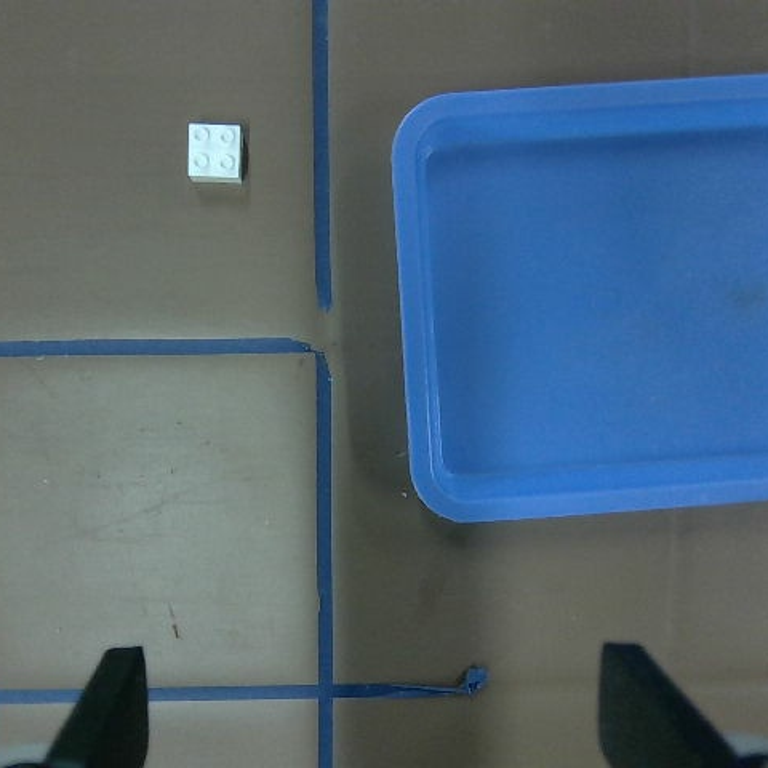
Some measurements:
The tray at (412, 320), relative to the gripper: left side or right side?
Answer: right
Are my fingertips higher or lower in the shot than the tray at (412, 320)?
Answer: lower
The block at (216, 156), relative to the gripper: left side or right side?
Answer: left
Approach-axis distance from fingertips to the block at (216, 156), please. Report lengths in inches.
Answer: 13.0
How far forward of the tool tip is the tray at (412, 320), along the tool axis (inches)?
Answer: 12.1
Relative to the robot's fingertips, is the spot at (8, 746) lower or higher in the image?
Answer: lower
